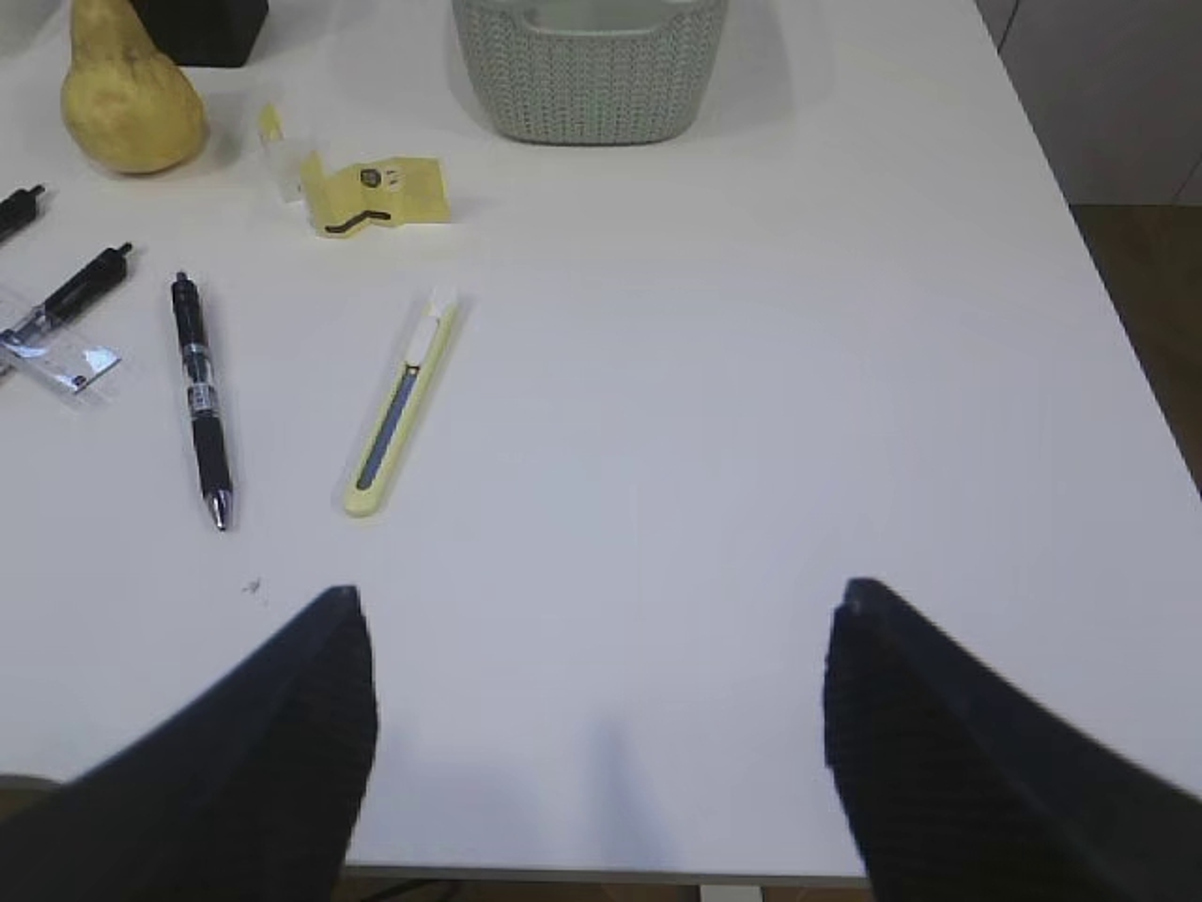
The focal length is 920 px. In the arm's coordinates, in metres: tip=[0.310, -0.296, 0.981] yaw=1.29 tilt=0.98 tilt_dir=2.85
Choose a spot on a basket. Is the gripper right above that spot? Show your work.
Basket: at (566, 70)
Where the gripper would land: (574, 836)
Offset right in the picture ≈ -0.004 m
Offset up in the picture ≈ 0.362 m
Picture right, in the arm's axes = (cos(yaw), sin(yaw)) = (cos(1.29), sin(1.29)) = (0.277, 0.961)
Picture up, in the arm's axes = (-sin(yaw), cos(yaw)) = (-0.961, 0.277)
Move = offset right × picture right + offset up × picture up = -0.004 × (0.277, 0.961) + 0.362 × (-0.961, 0.277) = (-0.349, 0.096) m
New position = tip + move = (0.310, -0.296) + (-0.349, 0.096) = (-0.039, -0.200) m
Distance to move = √((-0.349)² + 0.096²) = 0.362 m
Lined up (within 0.02 m)? 0.362 ≥ 0.02, so no
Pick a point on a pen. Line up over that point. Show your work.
Pen: at (184, 299)
Where the gripper would land: (574, 836)
Offset right in the picture ≈ -0.180 m
Offset up in the picture ≈ 0.231 m
Picture right, in the arm's axes = (cos(yaw), sin(yaw)) = (cos(1.29), sin(1.29)) = (0.277, 0.961)
Picture up, in the arm's axes = (-sin(yaw), cos(yaw)) = (-0.961, 0.277)
Move = offset right × picture right + offset up × picture up = -0.180 × (0.277, 0.961) + 0.231 × (-0.961, 0.277) = (-0.272, -0.109) m
New position = tip + move = (0.310, -0.296) + (-0.272, -0.109) = (0.038, -0.405) m
Distance to move = √((-0.272)² + (-0.109)²) = 0.293 m
Lined up to begin with (within 0.02 m)? 0.293 ≥ 0.02, so no
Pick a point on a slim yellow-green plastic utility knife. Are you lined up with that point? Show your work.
Slim yellow-green plastic utility knife: at (395, 423)
Where the gripper would land: (574, 836)
Offset right in the picture ≈ -0.078 m
Offset up in the picture ≈ 0.165 m
Picture right, in the arm's axes = (cos(yaw), sin(yaw)) = (cos(1.29), sin(1.29)) = (0.277, 0.961)
Picture up, in the arm's axes = (-sin(yaw), cos(yaw)) = (-0.961, 0.277)
Move = offset right × picture right + offset up × picture up = -0.078 × (0.277, 0.961) + 0.165 × (-0.961, 0.277) = (-0.180, -0.029) m
New position = tip + move = (0.310, -0.296) + (-0.180, -0.029) = (0.130, -0.325) m
Distance to move = √((-0.180)² + (-0.029)²) = 0.182 m
Lined up (within 0.02 m)? 0.182 ≥ 0.02, so no
